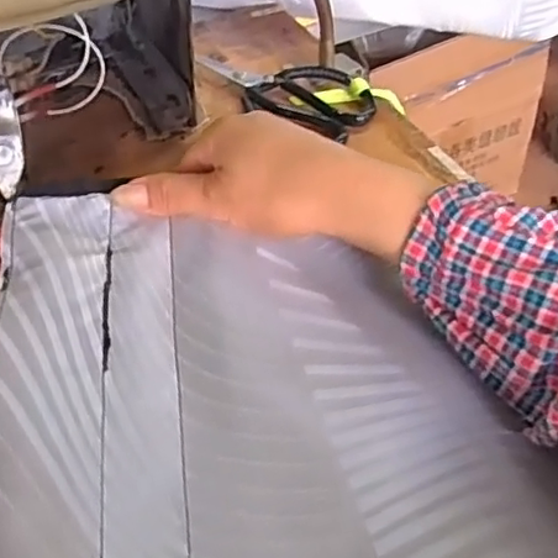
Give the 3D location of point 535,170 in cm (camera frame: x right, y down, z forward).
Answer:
(49.8, -21.4, 144.2)

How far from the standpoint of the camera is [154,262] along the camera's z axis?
1.192 ft

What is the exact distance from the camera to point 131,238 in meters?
0.37

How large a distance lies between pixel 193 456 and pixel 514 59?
3.364 feet

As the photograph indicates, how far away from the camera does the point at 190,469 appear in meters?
0.30

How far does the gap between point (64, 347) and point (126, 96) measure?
1.166 feet

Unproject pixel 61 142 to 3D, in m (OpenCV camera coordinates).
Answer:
(-0.177, -0.111, 0.573)

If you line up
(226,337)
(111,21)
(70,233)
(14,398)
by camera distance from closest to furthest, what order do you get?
(14,398), (226,337), (70,233), (111,21)

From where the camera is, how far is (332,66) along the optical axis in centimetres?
63.7

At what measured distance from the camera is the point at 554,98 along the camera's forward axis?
5.311 ft

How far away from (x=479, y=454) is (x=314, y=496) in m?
0.08

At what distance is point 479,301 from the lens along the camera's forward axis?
31.8 cm

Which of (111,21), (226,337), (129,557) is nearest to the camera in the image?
(129,557)

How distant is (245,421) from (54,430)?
0.254 ft

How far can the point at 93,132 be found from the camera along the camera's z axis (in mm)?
587

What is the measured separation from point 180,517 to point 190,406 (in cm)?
4.6

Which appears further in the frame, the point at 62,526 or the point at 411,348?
the point at 411,348

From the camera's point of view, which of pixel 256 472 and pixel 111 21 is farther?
pixel 111 21

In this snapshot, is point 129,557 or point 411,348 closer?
point 129,557

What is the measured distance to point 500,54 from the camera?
1128 millimetres

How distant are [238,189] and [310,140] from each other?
44 millimetres

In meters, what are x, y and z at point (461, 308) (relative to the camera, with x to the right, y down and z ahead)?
(0.078, 0.012, 0.325)

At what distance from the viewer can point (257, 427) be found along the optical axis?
305mm
